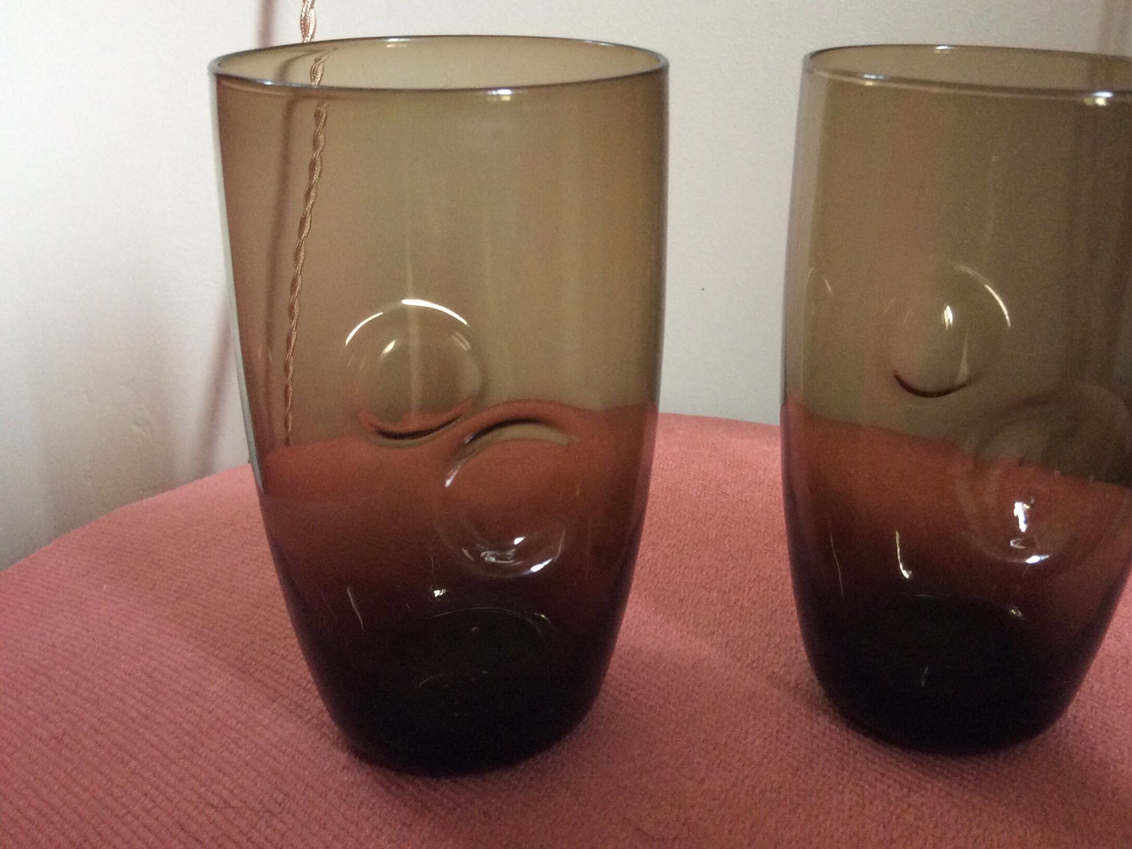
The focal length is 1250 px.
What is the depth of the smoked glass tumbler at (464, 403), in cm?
23.5
